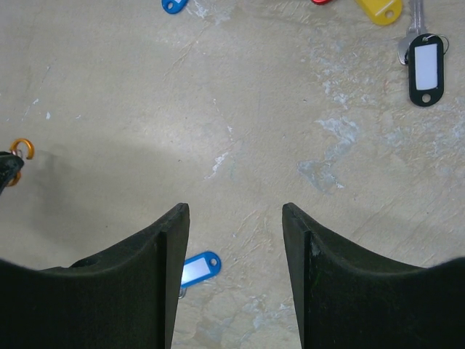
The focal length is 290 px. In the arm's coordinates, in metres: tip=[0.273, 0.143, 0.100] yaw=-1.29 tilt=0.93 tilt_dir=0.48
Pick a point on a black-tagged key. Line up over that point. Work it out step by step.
Black-tagged key: pixel (426, 47)
Where the gripper would land: (264, 198)
Gap right in the picture ≈ 0.117 m
Gap up in the picture ≈ 0.106 m
Picture right, in the arm's axes = (cos(yaw), sin(yaw)) = (cos(-1.29), sin(-1.29)) = (0.277, -0.961)
Picture up, in the arm's axes = (-sin(yaw), cos(yaw)) = (0.961, 0.277)
Move = gap right × picture right + gap up × picture up = 0.117 × (0.277, -0.961) + 0.106 × (0.961, 0.277) = (0.134, -0.083) m
Goal = tip + move = (0.273, 0.143) + (0.134, -0.083) = (0.407, 0.060) m
Length of the move = √(0.134² + (-0.083)²) = 0.158 m
Lined up already (within 0.02 m)? 0.158 ≥ 0.02, so no
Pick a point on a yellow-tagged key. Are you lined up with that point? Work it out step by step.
Yellow-tagged key: pixel (383, 12)
Where the gripper would land: (264, 198)
Gap right in the picture ≈ 0.091 m
Gap up in the picture ≈ 0.136 m
Picture right, in the arm's axes = (cos(yaw), sin(yaw)) = (cos(-1.29), sin(-1.29)) = (0.277, -0.961)
Picture up, in the arm's axes = (-sin(yaw), cos(yaw)) = (0.961, 0.277)
Move = gap right × picture right + gap up × picture up = 0.091 × (0.277, -0.961) + 0.136 × (0.961, 0.277) = (0.156, -0.050) m
Goal = tip + move = (0.273, 0.143) + (0.156, -0.050) = (0.429, 0.093) m
Length of the move = √(0.156² + (-0.050)²) = 0.164 m
Lined up (within 0.02 m)? 0.164 ≥ 0.02, so no
